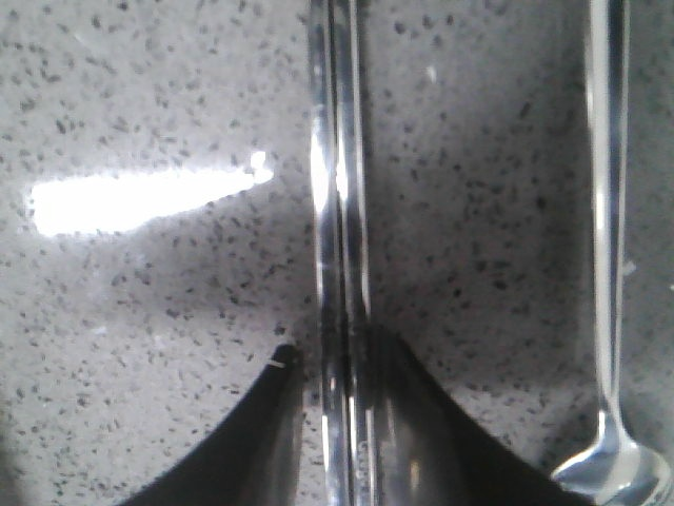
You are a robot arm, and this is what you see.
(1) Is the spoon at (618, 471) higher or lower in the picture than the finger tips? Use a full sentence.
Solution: The spoon at (618, 471) is lower in the picture.
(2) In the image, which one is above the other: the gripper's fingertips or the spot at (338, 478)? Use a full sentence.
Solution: The gripper's fingertips appear above the spot at (338, 478) in the image.
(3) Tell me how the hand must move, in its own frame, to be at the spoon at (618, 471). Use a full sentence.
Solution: From the current fingertip position, the spoon at (618, 471) is reached by moving 7.0 cm right, 3.2 cm down and 0.8 cm forward.
